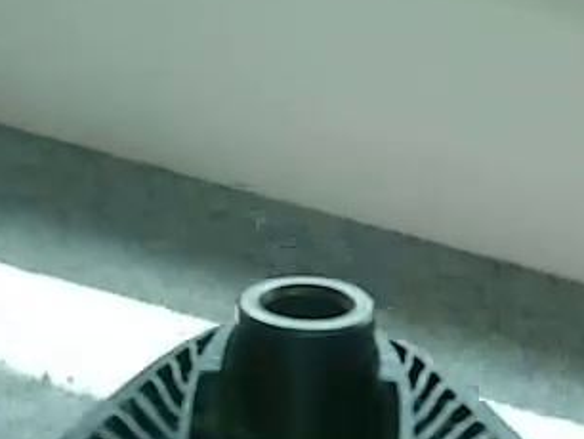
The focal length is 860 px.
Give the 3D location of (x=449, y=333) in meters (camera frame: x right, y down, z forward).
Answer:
(0.104, 0.075, 0.567)

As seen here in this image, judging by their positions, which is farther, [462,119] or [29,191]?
[29,191]

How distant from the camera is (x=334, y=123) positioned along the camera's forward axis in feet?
1.975

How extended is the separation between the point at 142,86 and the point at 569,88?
0.982ft

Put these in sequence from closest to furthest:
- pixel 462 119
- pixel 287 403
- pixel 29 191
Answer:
pixel 287 403 < pixel 462 119 < pixel 29 191

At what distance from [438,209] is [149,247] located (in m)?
0.207

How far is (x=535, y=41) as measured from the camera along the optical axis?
526mm

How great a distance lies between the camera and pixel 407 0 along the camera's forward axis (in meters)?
0.534

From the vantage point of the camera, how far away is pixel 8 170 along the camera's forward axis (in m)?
0.634

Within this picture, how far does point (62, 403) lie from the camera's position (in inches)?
19.09

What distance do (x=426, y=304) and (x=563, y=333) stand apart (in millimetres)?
96

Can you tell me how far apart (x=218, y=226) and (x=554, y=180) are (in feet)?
0.781

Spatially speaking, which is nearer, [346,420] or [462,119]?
[346,420]

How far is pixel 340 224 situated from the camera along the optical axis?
64.1 centimetres

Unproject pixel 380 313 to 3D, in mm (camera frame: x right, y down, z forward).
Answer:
(59, 63, 573)

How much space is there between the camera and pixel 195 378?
0.114m

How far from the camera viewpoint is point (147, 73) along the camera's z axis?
2.032 ft

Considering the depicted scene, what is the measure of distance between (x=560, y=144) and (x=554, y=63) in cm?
6.0

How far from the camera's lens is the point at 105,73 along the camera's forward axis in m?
0.630

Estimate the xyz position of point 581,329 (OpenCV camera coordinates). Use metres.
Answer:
(0.200, 0.076, 0.587)

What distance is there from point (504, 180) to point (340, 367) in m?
0.501

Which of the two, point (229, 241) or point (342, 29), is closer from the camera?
point (342, 29)

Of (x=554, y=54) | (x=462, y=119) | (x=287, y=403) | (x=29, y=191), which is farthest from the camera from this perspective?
(x=29, y=191)
